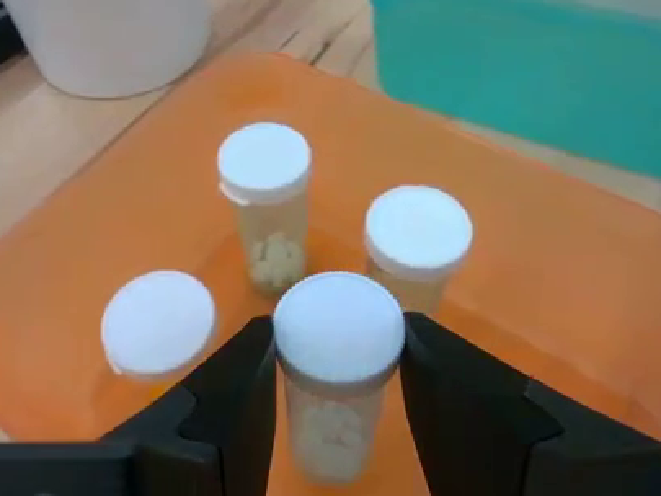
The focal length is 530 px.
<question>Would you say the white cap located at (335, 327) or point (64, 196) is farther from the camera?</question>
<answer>Point (64, 196)</answer>
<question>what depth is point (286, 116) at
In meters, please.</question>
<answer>0.177 m</answer>
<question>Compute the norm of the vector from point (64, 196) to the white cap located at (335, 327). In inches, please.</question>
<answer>3.3 in</answer>
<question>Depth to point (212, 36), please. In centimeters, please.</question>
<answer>28.8 cm</answer>
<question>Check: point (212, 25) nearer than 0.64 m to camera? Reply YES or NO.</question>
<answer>YES</answer>
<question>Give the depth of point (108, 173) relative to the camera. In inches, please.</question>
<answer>5.6 in</answer>
